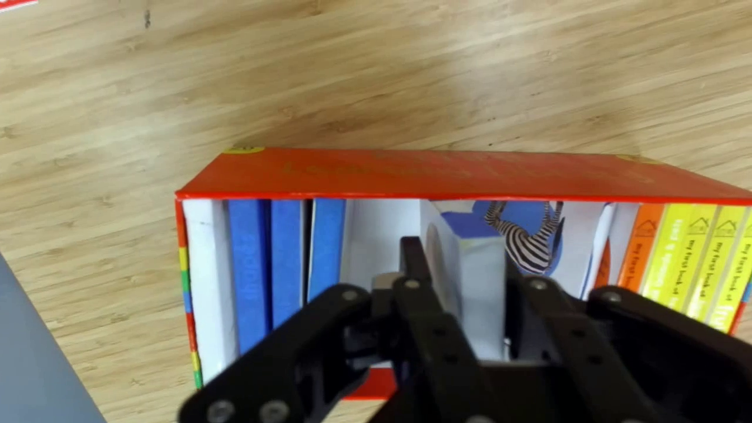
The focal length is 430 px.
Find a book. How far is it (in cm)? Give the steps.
Pixel: (207, 228)
Endpoints: (191, 292), (232, 288)
Apparent size = sqrt((232 - 191)^2 + (292 - 288)^2) = 41 px
Physical size ≈ 1.7 cm
Distance from the camera = focal length * physical size / apparent size = 430 * 1.7 / 41 = 17.8 cm
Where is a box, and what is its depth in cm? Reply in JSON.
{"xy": [254, 172], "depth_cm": 19.6}
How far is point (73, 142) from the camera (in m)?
0.252
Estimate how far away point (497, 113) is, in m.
0.262
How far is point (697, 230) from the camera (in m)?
0.195
